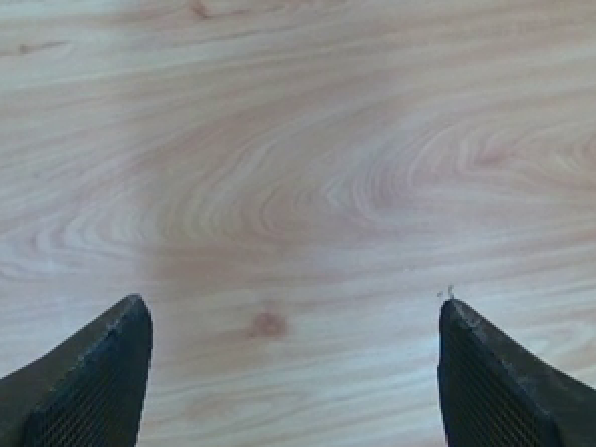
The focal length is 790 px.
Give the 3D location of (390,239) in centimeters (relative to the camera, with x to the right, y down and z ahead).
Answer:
(4.2, 0.7, 35.8)

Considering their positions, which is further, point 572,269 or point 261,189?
point 572,269

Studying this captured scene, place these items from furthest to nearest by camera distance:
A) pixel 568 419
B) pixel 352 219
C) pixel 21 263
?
pixel 352 219, pixel 21 263, pixel 568 419

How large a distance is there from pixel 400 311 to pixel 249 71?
0.420ft

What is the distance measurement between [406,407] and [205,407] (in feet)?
0.301

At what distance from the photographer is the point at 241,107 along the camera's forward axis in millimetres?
345

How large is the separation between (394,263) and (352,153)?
0.054 m

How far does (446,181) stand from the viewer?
0.361 metres

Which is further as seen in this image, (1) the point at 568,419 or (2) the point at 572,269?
(2) the point at 572,269

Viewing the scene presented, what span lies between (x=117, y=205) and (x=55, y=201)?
2.6 cm

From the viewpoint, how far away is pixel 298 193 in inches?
13.79

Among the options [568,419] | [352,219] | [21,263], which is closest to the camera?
[568,419]

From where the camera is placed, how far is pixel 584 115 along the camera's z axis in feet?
1.220

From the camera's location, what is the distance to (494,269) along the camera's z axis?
36.6 centimetres

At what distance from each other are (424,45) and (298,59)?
5.9 centimetres

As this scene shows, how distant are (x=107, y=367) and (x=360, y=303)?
0.814 feet

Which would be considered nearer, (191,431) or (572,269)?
(191,431)

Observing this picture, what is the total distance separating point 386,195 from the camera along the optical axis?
14.05 inches

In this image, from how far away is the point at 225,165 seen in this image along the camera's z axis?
1.131 ft

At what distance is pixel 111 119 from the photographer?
0.336 m

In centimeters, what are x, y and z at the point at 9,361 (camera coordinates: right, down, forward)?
(-12.3, 5.9, 33.2)

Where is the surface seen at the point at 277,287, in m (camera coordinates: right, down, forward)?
(-0.009, 0.029, 0.350)

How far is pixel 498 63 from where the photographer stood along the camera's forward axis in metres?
0.364
